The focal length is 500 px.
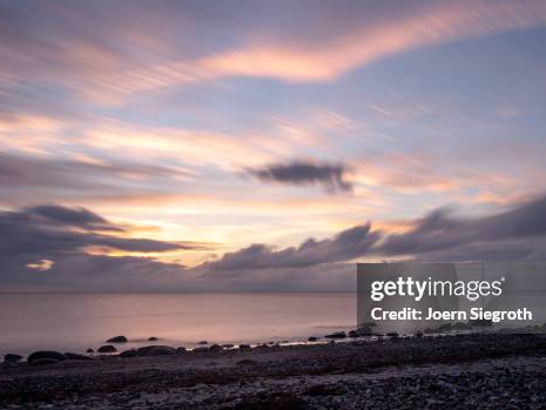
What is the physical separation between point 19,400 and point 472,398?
63.8ft

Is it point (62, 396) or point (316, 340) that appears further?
point (316, 340)

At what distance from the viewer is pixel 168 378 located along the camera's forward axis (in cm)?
2755

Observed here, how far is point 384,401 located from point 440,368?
10.6m

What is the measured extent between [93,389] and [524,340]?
108 ft

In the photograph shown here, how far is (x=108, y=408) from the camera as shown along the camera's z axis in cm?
1922

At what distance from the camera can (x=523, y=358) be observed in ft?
88.7

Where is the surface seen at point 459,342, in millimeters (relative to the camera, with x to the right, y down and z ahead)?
(15665, 11556, 41239)

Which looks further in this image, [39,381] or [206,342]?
[206,342]

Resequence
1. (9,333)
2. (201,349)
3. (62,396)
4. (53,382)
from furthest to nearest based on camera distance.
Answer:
(9,333)
(201,349)
(53,382)
(62,396)

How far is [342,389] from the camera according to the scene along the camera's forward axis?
19.1 meters

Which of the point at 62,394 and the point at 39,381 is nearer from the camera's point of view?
the point at 62,394

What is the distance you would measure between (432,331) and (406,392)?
4955 centimetres

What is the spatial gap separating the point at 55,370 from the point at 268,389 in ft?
71.0

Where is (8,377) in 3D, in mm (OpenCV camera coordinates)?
(-17226, 11308, 33176)

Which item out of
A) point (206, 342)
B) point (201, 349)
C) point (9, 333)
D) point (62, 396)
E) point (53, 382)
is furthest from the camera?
point (9, 333)

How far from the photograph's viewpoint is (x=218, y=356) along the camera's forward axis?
4146 centimetres

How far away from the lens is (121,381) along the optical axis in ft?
90.1

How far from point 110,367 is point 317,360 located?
14.9 m

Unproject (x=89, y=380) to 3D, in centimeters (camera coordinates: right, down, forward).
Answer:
(-1040, 998, 2871)

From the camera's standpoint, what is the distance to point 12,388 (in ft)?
89.2

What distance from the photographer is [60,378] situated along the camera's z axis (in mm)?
30018

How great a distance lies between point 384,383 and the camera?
20003mm
